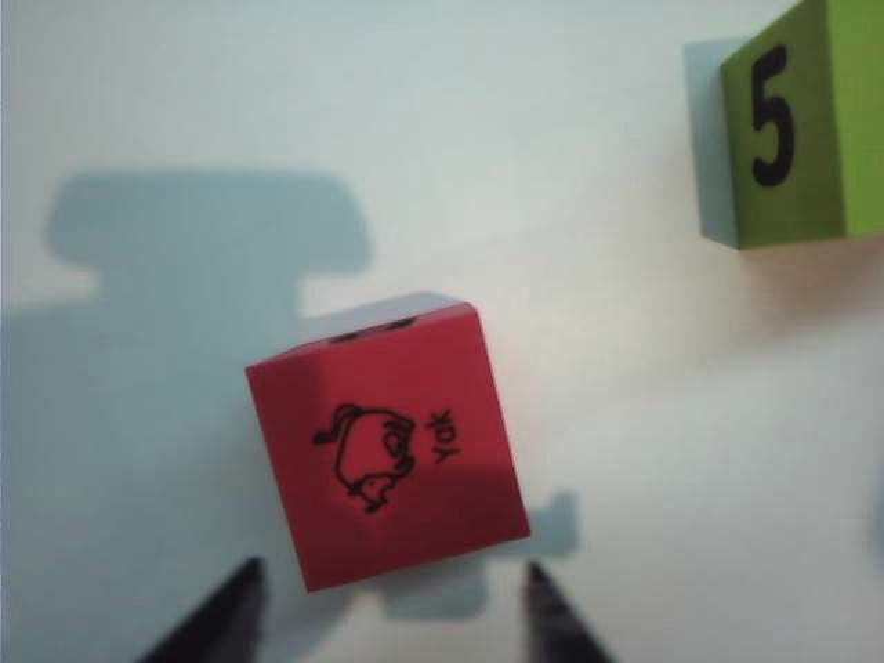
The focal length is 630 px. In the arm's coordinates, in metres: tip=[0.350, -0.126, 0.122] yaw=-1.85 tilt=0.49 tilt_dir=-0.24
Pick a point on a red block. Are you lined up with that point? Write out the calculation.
Red block: at (381, 421)
Spot straight below the gripper: (412, 510)
Offset right in the image: about -0.006 m
Offset up in the image: about 0.019 m
Image right, in the arm's axes = (cos(yaw), sin(yaw)) = (cos(-1.85), sin(-1.85)) = (-0.276, -0.961)
Image up, in the arm's axes = (-sin(yaw), cos(yaw)) = (0.961, -0.276)
Move = offset right * image right + offset up * image up = -0.006 * (-0.276, -0.961) + 0.019 * (0.961, -0.276) = (0.020, 0.001) m
Goal = tip + move = (0.350, -0.126) + (0.020, 0.001) = (0.370, -0.125) m
Length of the move = sqrt(0.020^2 + 0.001^2) = 0.02002 m
Lined up (within 0.02 m)? 0.02002 >= 0.02, so no
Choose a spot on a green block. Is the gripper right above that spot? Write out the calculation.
Green block: at (805, 83)
Spot straight below the gripper: (412, 510)
Offset right in the image: about 0.082 m
Offset up in the image: about 0.093 m
Image right, in the arm's axes = (cos(yaw), sin(yaw)) = (cos(-1.85), sin(-1.85)) = (-0.276, -0.961)
Image up, in the arm's axes = (-sin(yaw), cos(yaw)) = (0.961, -0.276)
Move = offset right * image right + offset up * image up = 0.082 * (-0.276, -0.961) + 0.093 * (0.961, -0.276) = (0.067, -0.104) m
Goal = tip + move = (0.350, -0.126) + (0.067, -0.104) = (0.417, -0.230) m
Length of the move = sqrt(0.067^2 + (-0.104)^2) = 0.124 m
Lined up (within 0.02 m)? 0.124 >= 0.02, so no
